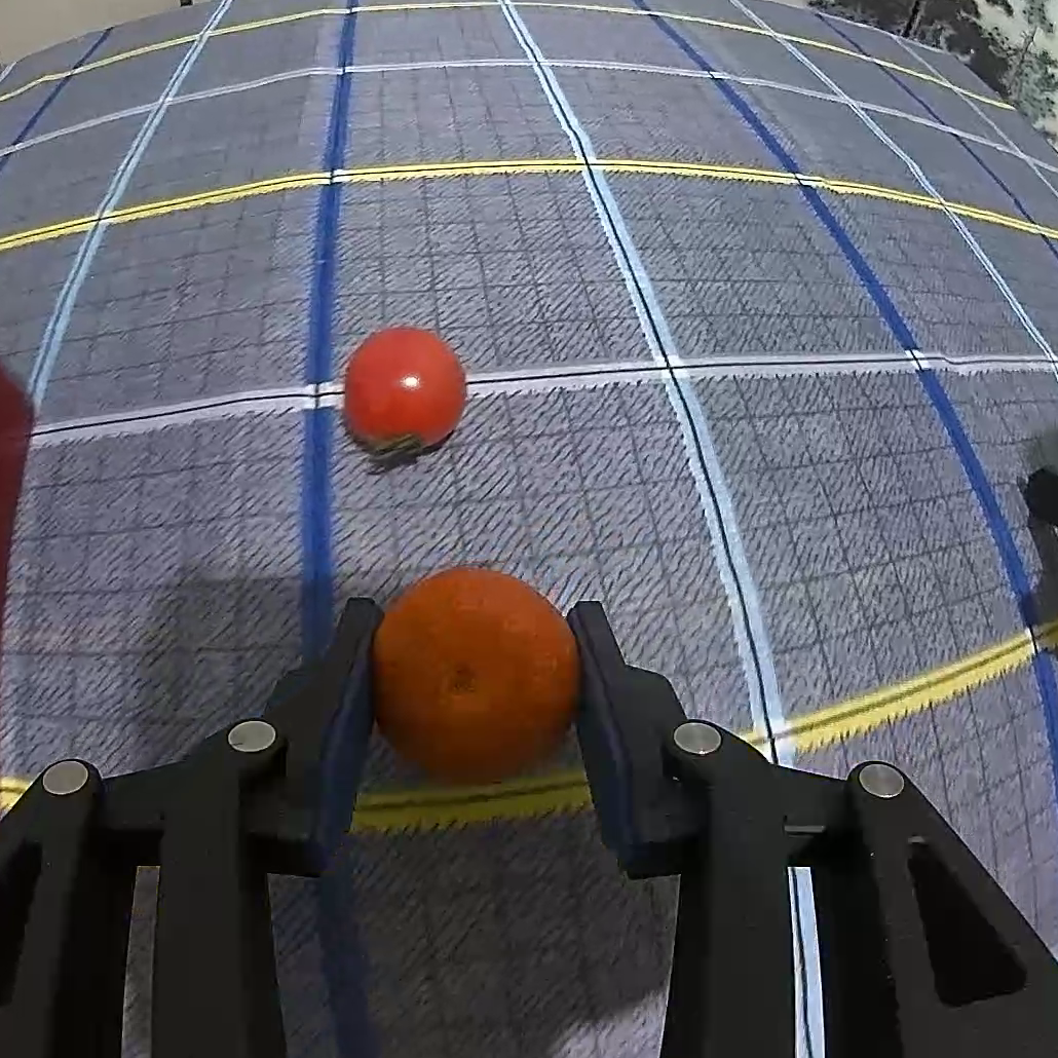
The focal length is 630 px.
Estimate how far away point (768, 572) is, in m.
0.148
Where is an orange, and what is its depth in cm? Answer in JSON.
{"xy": [477, 668], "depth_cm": 9.3}
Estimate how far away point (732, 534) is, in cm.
15.4
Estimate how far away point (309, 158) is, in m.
0.237
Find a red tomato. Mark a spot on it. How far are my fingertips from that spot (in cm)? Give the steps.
Where the fingertips would meet: at (470, 617), depth ≈ 13.1 cm
Red tomato: at (403, 381), depth ≈ 14.6 cm
Ahead = object depth - fingertip depth = 14.6 - 13.1 = 1.5 cm
Right of the fingertips ≈ -1.6 cm
Down from the fingertips ≈ -5.1 cm
Straight-line distance = √(ahead² + right² + down²) = √(1.5² + (-1.6)² + (-5.1)²) = 5.6 cm
